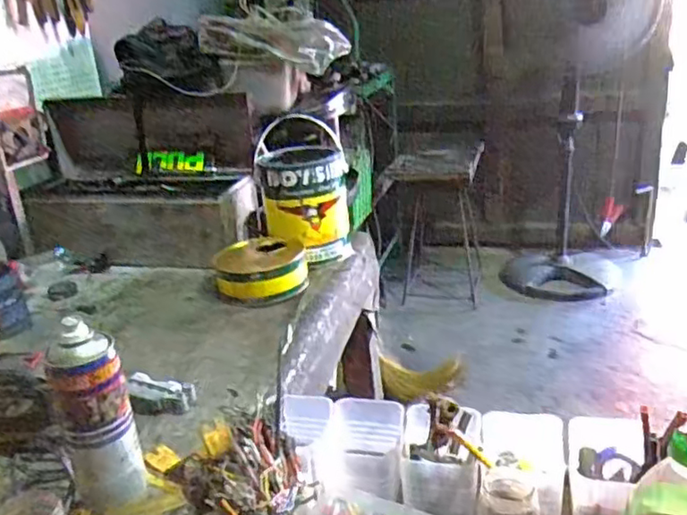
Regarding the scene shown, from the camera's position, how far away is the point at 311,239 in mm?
1194

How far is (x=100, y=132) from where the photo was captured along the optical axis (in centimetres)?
162.6

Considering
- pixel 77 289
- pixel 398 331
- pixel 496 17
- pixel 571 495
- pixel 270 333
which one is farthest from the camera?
pixel 496 17

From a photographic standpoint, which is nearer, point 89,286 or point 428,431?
point 428,431

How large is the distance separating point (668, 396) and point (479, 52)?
4.624 feet

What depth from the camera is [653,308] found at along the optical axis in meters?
2.073

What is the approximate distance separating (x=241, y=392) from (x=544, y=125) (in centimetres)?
179.5

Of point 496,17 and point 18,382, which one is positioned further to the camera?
point 496,17

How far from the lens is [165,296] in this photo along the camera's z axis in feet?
3.884

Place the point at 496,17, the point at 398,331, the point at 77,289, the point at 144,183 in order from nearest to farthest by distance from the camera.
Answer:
the point at 77,289 < the point at 144,183 < the point at 398,331 < the point at 496,17

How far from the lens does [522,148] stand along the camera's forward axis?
2400mm

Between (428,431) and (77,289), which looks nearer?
(428,431)

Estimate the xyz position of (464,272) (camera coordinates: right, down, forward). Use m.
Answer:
(0.447, 0.054, 2.351)

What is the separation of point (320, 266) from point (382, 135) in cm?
117.6

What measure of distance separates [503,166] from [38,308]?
183.6 centimetres

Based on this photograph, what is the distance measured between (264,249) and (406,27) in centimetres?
154.9

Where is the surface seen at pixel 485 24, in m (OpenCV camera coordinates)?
(0.532, -0.874, 2.394)

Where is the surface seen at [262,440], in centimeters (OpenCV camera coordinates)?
(-8.8, 19.8, 69.1)

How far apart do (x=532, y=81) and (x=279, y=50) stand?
1340 mm

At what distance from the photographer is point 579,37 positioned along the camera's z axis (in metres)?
2.122

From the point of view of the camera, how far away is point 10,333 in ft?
3.328

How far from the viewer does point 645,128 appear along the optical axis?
2348 millimetres

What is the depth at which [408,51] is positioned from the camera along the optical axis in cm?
246.5
